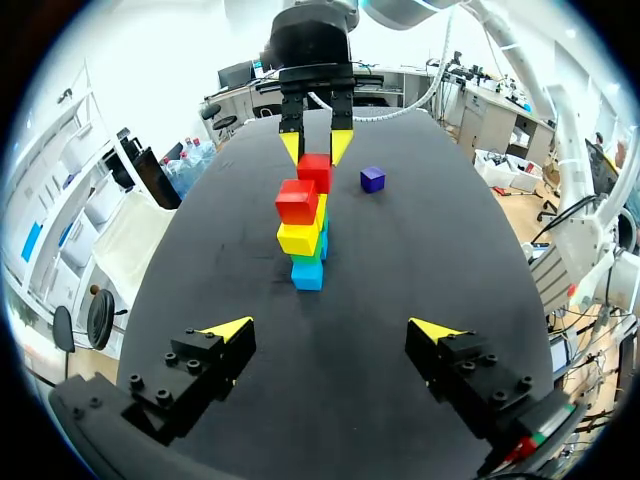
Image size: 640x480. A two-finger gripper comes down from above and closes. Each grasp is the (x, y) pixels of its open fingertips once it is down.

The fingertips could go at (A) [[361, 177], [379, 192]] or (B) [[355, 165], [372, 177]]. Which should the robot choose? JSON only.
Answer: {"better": "A", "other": "finger_hits_object"}

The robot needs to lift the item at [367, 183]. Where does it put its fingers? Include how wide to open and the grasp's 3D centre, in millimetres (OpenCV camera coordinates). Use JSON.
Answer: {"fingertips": [[351, 180], [393, 189]], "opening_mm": 76, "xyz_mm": [73, -104, 348]}

